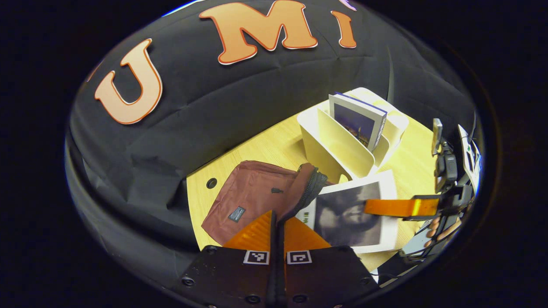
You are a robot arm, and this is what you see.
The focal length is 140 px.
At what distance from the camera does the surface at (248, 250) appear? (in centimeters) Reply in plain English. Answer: Along the camera's viewing axis, the surface at (248, 250) is 6.8 centimeters out.
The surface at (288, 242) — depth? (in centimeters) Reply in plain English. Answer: In this image, the depth of the surface at (288, 242) is roughly 8.2 centimeters.
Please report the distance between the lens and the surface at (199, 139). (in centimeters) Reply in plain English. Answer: The surface at (199, 139) lies at roughly 45.6 centimeters from the camera.
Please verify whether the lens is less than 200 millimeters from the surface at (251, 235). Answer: Yep
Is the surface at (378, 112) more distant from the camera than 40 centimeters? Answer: Nope
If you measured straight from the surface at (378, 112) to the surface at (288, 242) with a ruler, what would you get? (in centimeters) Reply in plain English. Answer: The actual distance between the surface at (378, 112) and the surface at (288, 242) is close to 26.5 centimeters.
